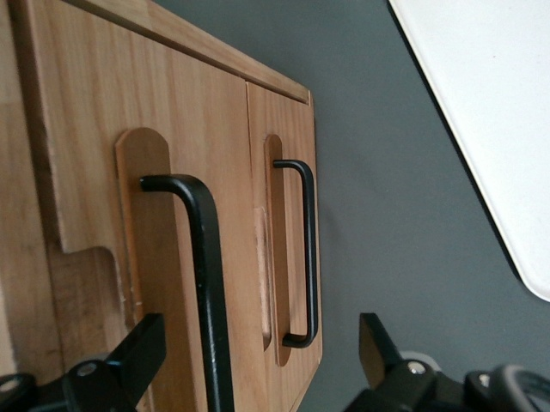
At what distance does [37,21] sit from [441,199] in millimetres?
360

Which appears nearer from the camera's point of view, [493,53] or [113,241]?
[113,241]

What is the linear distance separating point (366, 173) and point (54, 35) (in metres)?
0.326

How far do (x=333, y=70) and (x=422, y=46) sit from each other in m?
0.095

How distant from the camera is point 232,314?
21.9cm

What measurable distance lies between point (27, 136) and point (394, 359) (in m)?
0.136

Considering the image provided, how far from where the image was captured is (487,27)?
315 millimetres

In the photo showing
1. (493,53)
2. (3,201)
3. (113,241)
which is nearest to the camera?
(3,201)

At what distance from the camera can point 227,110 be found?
213 millimetres

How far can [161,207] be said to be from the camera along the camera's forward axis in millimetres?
154

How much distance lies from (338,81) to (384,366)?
33.8 centimetres

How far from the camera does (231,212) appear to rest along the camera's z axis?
0.220 meters

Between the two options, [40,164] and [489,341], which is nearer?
[40,164]

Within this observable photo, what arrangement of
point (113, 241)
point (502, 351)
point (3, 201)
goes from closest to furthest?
1. point (3, 201)
2. point (113, 241)
3. point (502, 351)

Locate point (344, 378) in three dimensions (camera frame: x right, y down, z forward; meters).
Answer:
(0.087, 0.230, 0.437)

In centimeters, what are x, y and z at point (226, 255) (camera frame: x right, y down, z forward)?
(-3.4, 3.1, 21.3)

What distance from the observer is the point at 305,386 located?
37.2 centimetres

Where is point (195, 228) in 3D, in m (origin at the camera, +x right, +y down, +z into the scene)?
(-0.033, 0.009, 0.130)

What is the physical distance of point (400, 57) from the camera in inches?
13.74

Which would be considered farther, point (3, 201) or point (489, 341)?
point (489, 341)

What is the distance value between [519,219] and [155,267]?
0.348m

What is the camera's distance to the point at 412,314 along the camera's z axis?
1.272 ft

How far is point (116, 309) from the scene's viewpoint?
135 millimetres
